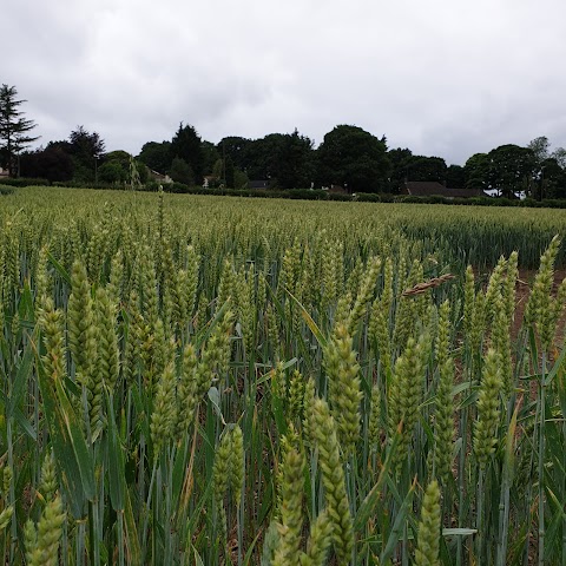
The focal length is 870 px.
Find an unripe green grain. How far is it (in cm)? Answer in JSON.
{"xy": [333, 480], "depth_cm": 48.0}
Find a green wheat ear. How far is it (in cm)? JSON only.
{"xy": [487, 409], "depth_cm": 61.8}
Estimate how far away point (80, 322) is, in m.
0.56
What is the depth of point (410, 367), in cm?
59.9
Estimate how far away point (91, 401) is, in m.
0.57
